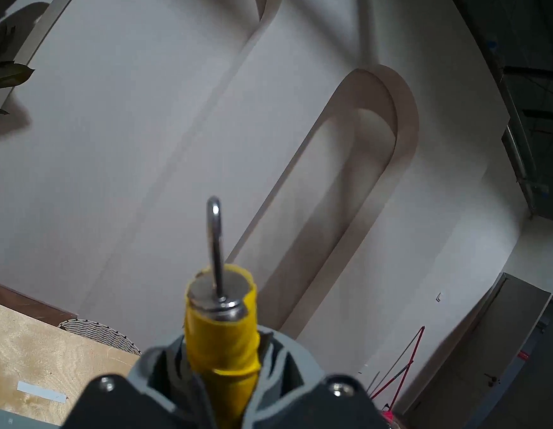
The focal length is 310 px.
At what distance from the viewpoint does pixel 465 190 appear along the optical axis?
2.53 meters

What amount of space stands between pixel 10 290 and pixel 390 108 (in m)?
2.57

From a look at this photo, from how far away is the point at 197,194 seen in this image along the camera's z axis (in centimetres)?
147.7

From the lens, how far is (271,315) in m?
2.14

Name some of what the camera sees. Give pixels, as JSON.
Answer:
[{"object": "knife", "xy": [222, 345]}]

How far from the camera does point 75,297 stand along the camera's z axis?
146.3 centimetres

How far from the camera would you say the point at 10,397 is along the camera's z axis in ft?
0.61

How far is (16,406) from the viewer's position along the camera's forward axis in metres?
0.18

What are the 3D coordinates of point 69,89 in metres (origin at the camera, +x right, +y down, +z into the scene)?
(-0.927, -0.585, 1.252)

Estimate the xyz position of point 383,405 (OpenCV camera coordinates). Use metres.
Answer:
(1.208, 2.054, 3.186)

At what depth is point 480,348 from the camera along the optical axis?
336.5cm

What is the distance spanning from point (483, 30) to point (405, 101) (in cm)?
100.1

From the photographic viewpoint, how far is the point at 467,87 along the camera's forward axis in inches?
89.23

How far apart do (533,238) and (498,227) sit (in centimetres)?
81.2

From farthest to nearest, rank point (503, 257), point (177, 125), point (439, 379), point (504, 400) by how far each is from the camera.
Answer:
1. point (503, 257)
2. point (439, 379)
3. point (504, 400)
4. point (177, 125)

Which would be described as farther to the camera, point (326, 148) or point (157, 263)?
point (326, 148)

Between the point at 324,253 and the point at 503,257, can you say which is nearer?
the point at 324,253

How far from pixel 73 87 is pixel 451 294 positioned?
12.299ft
